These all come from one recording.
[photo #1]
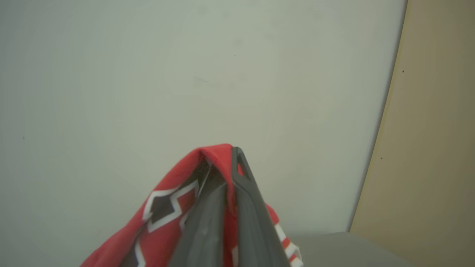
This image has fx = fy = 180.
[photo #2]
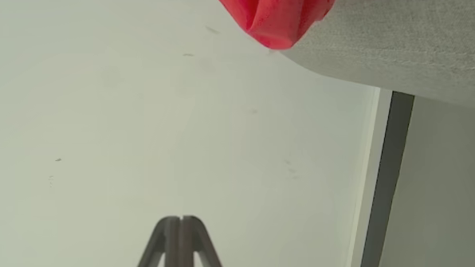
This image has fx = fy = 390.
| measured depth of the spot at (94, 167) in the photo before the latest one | 45.4 cm |
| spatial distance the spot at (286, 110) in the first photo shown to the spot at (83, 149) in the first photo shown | 58.7 cm |
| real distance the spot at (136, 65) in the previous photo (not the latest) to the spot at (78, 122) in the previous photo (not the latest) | 19.4 cm |
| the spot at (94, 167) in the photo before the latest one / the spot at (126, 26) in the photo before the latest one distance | 35.5 cm |
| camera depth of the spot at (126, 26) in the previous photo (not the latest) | 41.3 cm |
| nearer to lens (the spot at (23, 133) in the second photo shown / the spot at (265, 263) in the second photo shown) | the spot at (23, 133) in the second photo shown |
